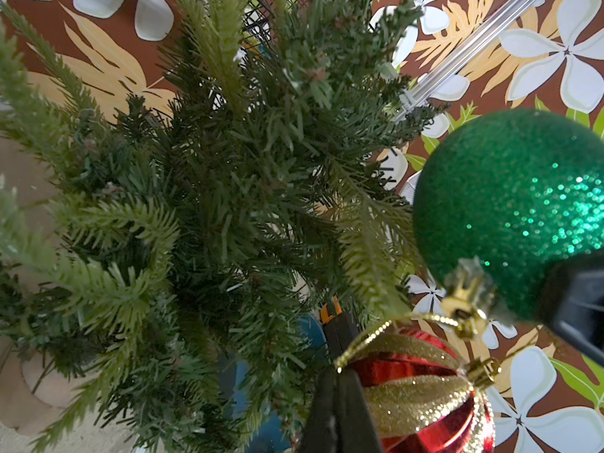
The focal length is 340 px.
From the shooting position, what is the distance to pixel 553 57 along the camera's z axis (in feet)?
2.178

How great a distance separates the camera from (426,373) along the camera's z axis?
147 millimetres

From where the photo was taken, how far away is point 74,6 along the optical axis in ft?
1.288

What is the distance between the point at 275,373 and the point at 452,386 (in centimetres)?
7.5

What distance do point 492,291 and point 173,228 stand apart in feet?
0.434

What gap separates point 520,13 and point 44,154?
92.9 cm

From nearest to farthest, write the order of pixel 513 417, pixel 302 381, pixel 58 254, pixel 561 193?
pixel 561 193
pixel 58 254
pixel 302 381
pixel 513 417

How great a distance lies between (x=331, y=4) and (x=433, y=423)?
6.64 inches

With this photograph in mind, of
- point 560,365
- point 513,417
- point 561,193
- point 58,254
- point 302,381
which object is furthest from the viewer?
point 513,417

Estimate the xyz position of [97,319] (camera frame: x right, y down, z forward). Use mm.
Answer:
(-75, 32, 140)

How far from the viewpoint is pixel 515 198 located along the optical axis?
76 mm

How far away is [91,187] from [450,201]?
142mm

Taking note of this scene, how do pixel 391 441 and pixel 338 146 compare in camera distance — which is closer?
pixel 391 441

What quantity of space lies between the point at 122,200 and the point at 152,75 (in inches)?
16.72

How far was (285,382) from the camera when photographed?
158mm

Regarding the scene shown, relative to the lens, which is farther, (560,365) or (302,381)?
(560,365)

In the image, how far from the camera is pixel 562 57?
0.653 m

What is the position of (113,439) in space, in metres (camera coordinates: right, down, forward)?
(-0.166, 0.178, 0.343)

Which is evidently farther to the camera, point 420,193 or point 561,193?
point 420,193

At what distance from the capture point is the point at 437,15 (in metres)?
0.635

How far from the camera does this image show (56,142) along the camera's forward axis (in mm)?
142

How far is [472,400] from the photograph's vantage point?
0.142 meters

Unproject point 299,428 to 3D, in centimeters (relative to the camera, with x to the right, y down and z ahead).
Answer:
(0.0, 7.9, 15.3)
